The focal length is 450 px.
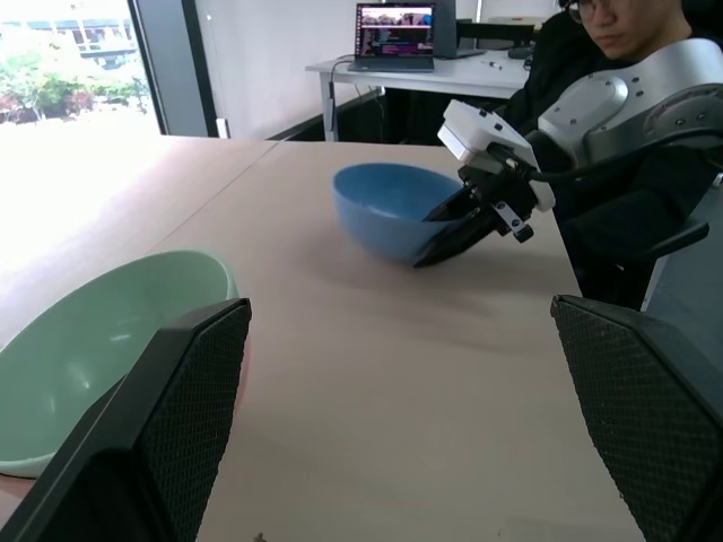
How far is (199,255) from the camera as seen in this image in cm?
24.8

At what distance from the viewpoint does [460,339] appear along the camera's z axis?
0.300 metres

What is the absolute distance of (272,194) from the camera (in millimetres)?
514

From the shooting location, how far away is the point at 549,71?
2.868 feet

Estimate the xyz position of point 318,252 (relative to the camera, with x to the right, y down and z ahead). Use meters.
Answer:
(-0.039, -0.018, 0.397)

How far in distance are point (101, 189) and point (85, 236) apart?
129 mm

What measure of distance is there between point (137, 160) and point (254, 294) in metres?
0.401

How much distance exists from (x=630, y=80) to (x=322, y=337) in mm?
279

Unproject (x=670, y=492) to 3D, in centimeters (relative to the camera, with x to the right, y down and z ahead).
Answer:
(4.5, 3.2, 6.5)

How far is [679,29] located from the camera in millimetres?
748

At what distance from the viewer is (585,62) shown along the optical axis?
2.789 feet

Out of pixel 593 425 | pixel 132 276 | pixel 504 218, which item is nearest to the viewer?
pixel 593 425

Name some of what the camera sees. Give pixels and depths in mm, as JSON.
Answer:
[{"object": "open laptop", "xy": [394, 34], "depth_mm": 1456}]

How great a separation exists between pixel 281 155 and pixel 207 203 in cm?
16.8

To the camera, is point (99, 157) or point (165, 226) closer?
point (165, 226)

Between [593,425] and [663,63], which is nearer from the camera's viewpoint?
[593,425]

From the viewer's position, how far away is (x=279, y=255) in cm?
39.6

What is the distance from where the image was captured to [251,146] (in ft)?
2.185
